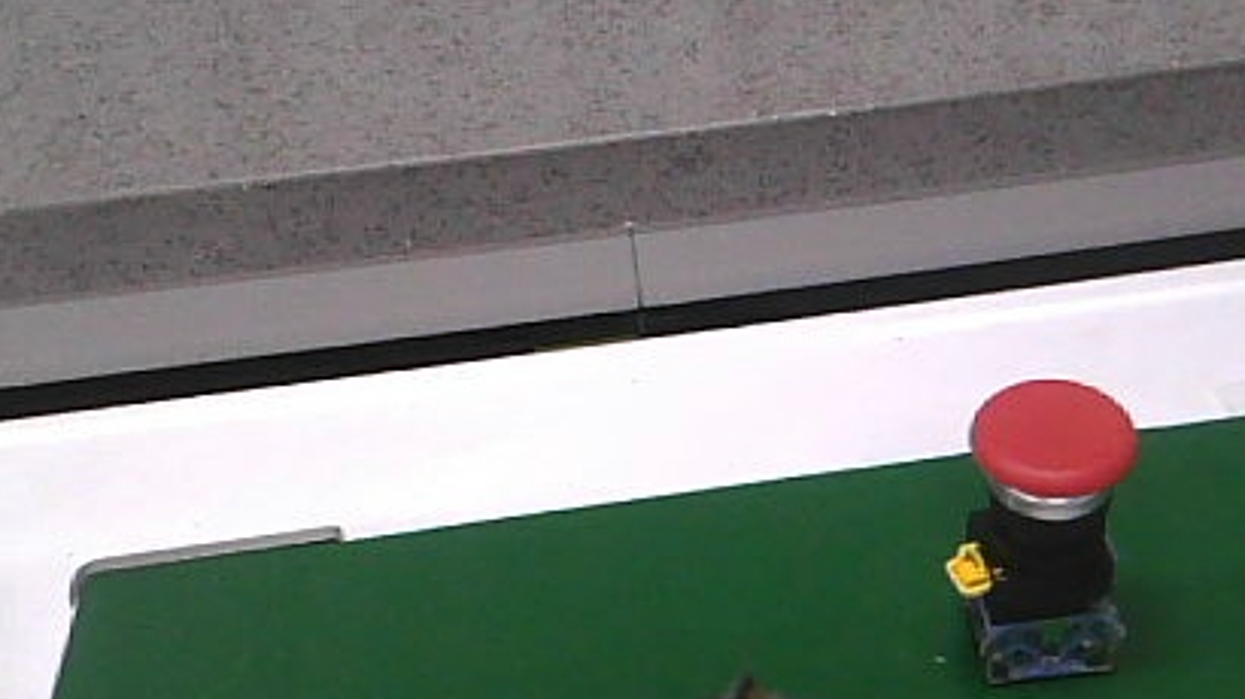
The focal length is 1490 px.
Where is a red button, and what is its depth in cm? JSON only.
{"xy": [1049, 439], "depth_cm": 35.6}
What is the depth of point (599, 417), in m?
0.575
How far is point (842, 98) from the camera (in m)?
0.551
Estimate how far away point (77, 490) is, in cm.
56.5
